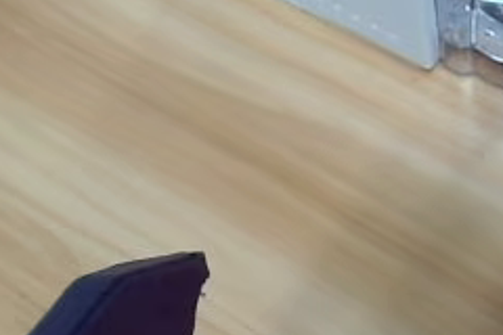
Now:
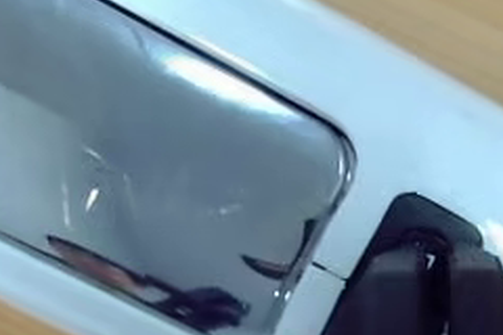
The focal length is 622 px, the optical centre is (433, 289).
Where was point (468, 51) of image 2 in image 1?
out of view
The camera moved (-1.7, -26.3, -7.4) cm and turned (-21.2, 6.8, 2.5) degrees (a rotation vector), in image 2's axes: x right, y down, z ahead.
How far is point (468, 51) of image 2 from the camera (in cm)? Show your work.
Same point in image 1: out of view, so can't triangulate
Depth by eye ≈ 32.8 cm
